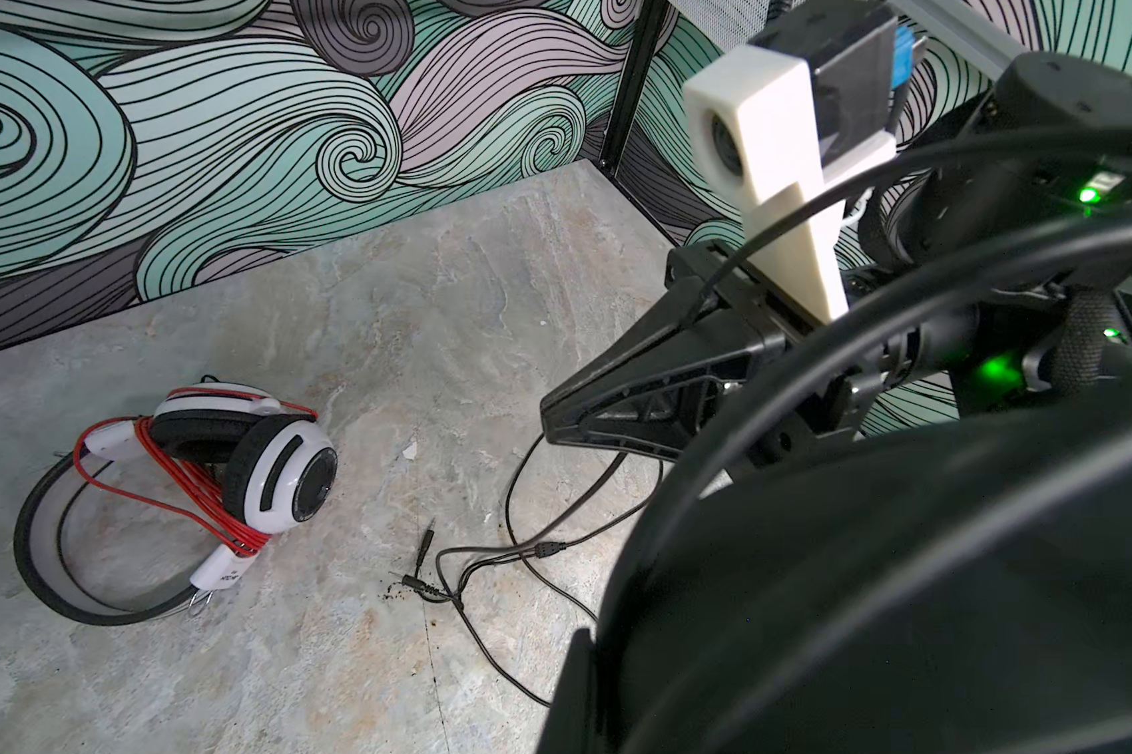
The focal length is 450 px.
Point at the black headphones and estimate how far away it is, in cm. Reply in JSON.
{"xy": [243, 448], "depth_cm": 37.6}
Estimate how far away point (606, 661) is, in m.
0.079
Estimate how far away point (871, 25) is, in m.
0.106
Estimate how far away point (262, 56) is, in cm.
45.2
